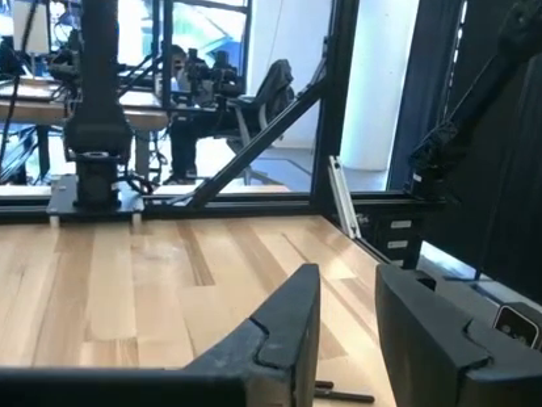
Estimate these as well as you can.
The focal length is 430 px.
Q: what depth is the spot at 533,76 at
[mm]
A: roughly 2073 mm
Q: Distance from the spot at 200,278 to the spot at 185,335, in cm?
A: roughly 11.1 cm
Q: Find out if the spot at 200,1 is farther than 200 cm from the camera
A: yes
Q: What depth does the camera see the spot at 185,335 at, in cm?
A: roughly 40.3 cm
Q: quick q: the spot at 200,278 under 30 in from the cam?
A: yes
